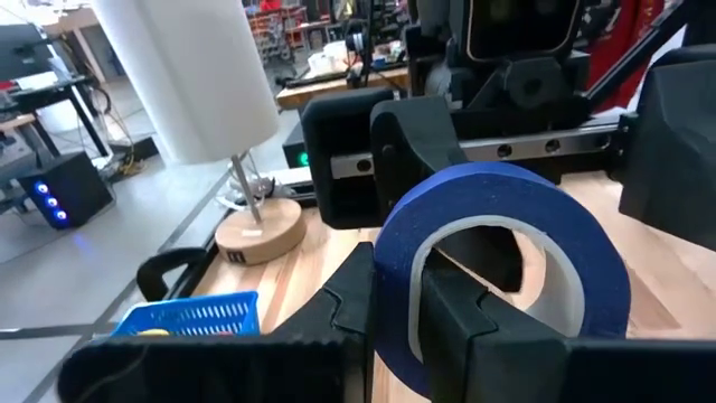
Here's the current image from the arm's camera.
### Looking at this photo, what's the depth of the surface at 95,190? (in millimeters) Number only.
2871

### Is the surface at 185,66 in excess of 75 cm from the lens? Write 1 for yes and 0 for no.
0

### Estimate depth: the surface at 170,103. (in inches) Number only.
15.7

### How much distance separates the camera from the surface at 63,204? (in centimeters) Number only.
261.4

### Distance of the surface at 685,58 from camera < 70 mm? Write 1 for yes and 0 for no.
0

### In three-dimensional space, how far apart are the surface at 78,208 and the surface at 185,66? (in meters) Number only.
3.049

